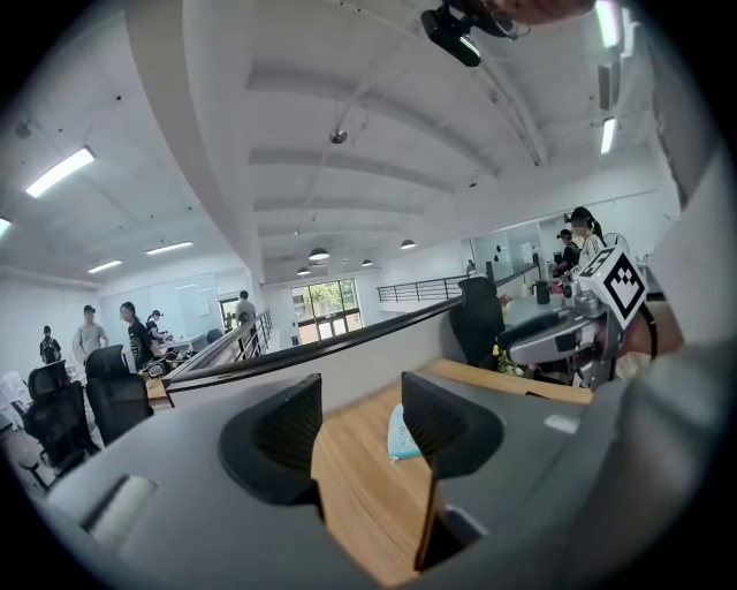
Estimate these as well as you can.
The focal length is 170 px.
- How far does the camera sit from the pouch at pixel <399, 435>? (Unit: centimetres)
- It's 42.7 cm away.
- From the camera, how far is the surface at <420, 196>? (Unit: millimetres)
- Approximately 5104 mm.
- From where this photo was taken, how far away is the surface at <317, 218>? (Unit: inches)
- I'd estimate 198.1 in.
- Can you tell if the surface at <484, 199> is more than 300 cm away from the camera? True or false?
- True.
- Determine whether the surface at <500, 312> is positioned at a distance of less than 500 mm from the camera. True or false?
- False.
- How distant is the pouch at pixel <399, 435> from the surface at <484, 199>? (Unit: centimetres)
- It's about 617.4 cm.
